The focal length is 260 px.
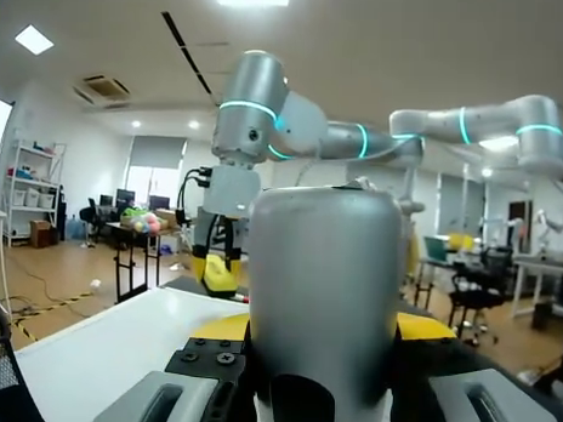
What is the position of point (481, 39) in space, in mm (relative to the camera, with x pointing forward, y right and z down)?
(1319, 1621, -1505)

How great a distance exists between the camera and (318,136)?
0.50 m

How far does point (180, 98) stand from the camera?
3612 millimetres

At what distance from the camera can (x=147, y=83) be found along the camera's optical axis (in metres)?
3.07

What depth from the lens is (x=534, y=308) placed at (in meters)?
1.65

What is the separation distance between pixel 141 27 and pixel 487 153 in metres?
5.51

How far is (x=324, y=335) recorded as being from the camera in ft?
0.23

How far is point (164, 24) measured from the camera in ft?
6.06

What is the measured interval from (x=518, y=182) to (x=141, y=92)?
7.49 m

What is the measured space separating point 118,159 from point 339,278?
6.10 meters

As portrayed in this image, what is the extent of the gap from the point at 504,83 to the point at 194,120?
184.90 inches

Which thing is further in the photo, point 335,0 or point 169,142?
point 169,142

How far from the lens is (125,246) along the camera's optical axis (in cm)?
424.2

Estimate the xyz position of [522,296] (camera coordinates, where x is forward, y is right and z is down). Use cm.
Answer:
(262.5, 382.3, 148.1)

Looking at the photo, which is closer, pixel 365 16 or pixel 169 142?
pixel 365 16

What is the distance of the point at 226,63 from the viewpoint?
2.62 metres

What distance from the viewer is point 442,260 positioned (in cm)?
196.8

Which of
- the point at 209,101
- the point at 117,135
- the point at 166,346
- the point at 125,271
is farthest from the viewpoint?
the point at 117,135

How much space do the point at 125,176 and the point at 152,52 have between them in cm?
333.3

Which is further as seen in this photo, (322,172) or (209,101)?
(322,172)

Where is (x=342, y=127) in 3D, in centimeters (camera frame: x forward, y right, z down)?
(57.3, 14.1, -19.7)

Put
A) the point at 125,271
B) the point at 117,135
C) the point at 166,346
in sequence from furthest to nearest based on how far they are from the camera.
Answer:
1. the point at 117,135
2. the point at 125,271
3. the point at 166,346

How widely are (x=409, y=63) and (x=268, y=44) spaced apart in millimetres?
1454
